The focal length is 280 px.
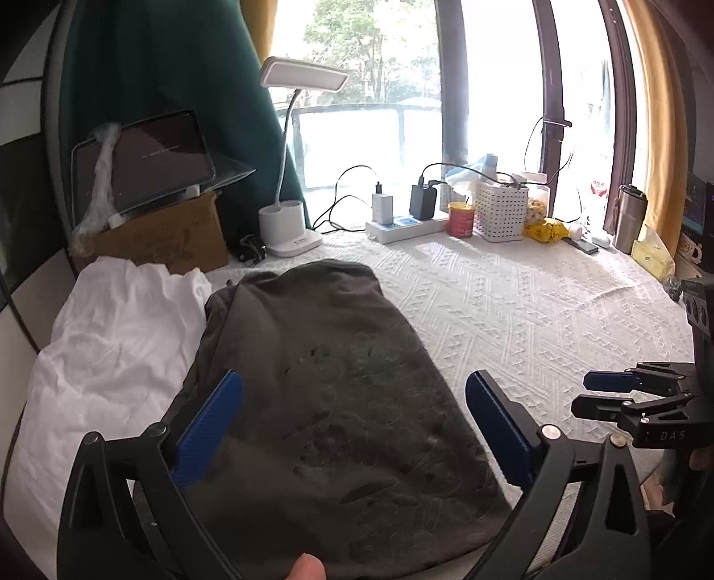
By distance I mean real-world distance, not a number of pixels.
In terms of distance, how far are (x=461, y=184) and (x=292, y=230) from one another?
0.345m

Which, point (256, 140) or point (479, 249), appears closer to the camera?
point (256, 140)

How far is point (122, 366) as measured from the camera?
0.655 feet

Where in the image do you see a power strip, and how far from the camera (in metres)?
(402, 223), 0.508 metres

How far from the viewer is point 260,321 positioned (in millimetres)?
273

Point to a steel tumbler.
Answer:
(629,214)

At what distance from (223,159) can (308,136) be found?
233 mm

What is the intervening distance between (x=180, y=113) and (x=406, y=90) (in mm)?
486

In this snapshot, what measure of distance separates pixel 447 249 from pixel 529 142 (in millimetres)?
447

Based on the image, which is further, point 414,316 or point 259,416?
point 414,316

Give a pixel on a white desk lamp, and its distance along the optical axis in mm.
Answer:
(290,228), 484 mm

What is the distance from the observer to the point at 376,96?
0.507 m

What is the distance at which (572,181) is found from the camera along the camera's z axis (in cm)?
56.4

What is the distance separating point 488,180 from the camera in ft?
1.519

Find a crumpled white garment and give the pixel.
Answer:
(112, 339)

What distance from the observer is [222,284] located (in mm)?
374

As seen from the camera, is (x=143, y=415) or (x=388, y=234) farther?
(x=388, y=234)

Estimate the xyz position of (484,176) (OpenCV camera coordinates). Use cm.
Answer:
(24.3, -22.3, 43.5)

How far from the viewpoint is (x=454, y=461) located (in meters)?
0.161

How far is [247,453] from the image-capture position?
0.161 metres

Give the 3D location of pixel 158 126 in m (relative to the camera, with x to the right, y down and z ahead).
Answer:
(-0.332, -0.288, 0.310)

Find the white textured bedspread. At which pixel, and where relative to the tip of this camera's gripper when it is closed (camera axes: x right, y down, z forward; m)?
[536, 312], offset (0.240, -0.012, 0.175)

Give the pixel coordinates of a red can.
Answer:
[460,219]
